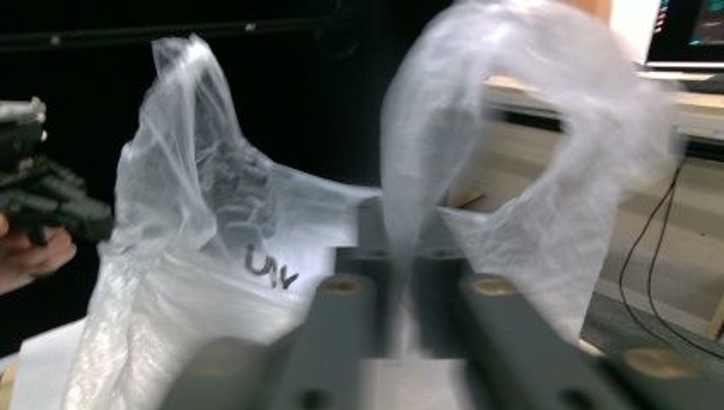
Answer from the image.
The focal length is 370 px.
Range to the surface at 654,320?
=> Approximately 1326 mm.
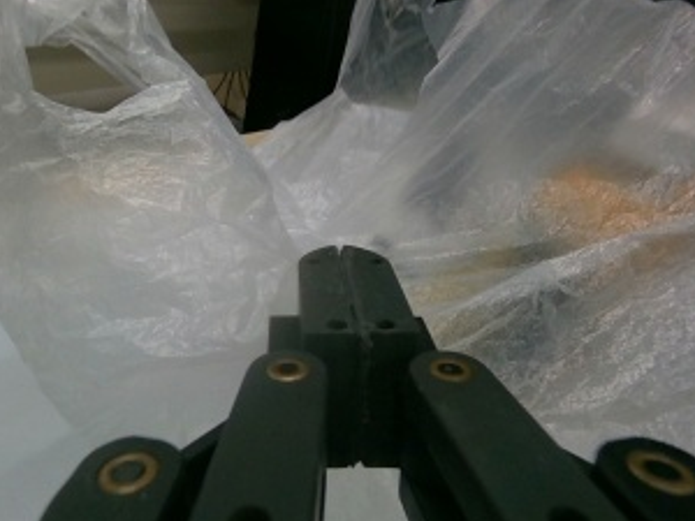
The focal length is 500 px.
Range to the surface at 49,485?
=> Approximately 181 mm.
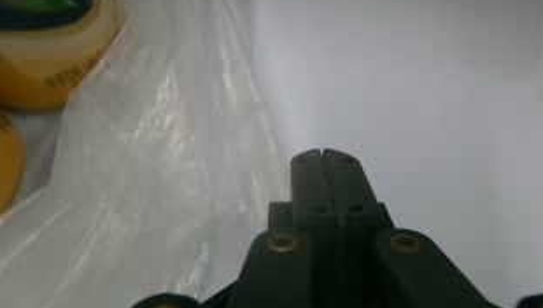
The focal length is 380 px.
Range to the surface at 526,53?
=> Approximately 157 mm.
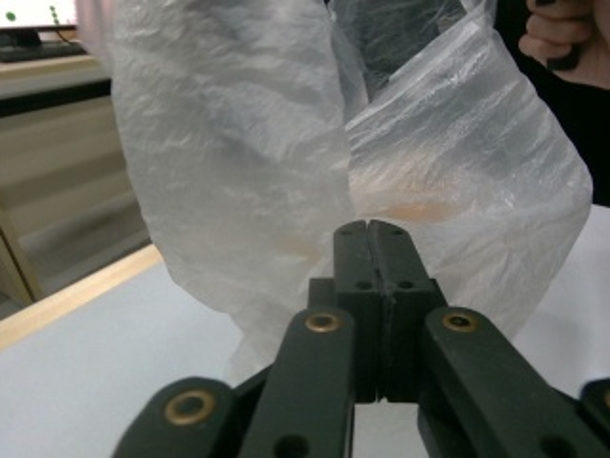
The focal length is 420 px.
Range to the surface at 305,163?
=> Approximately 144 mm.
